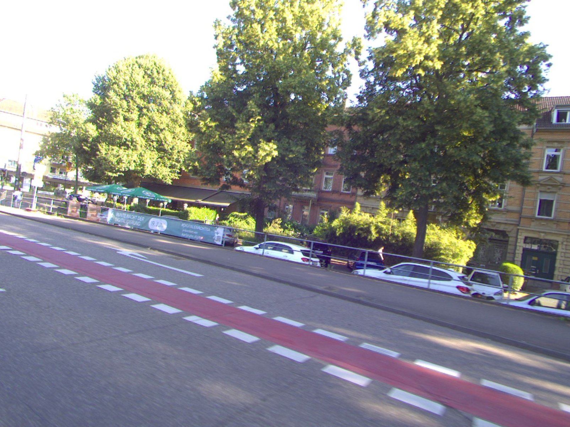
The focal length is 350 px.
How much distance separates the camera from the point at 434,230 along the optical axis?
99.1 ft

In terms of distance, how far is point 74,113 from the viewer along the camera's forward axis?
52.1 metres

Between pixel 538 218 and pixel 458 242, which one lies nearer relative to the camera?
pixel 458 242

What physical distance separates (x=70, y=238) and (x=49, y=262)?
202 inches

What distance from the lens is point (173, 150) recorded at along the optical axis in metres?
44.4

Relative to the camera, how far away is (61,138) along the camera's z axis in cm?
5179

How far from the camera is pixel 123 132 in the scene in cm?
3681

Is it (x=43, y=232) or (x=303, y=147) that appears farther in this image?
(x=303, y=147)

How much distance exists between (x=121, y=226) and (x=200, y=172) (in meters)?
4.89

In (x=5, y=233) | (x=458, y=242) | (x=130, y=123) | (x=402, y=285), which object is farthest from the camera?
(x=130, y=123)

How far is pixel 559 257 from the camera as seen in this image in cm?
2570

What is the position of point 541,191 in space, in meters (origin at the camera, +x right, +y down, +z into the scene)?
(19.74, -1.62, 26.73)

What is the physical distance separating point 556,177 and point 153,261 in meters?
29.4

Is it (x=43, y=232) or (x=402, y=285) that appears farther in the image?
(x=43, y=232)

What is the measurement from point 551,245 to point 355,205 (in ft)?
54.9

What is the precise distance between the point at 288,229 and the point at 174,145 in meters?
17.1

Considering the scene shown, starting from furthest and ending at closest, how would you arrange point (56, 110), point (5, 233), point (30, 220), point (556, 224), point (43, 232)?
point (56, 110), point (556, 224), point (30, 220), point (43, 232), point (5, 233)

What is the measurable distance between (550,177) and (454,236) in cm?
1001

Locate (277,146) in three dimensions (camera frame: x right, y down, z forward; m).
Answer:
(-0.38, -3.44, 18.86)

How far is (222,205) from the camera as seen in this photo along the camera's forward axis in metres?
37.9

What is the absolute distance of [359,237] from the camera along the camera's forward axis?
86.4 ft

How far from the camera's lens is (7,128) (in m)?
66.8

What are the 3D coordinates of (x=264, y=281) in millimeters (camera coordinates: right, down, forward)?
(-517, 1698, 9104)
